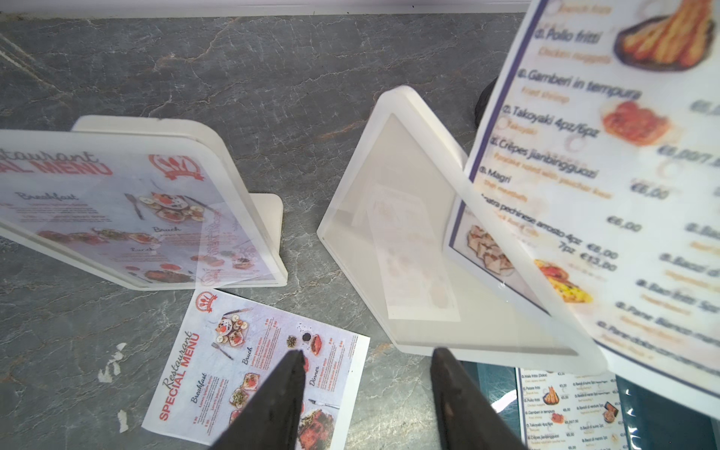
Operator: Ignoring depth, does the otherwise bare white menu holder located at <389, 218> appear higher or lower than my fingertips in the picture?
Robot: Higher
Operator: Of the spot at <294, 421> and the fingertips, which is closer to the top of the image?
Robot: The fingertips
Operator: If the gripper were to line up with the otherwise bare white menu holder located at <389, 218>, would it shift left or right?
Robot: Right
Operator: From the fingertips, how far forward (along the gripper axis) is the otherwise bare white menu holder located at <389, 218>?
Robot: 107 mm
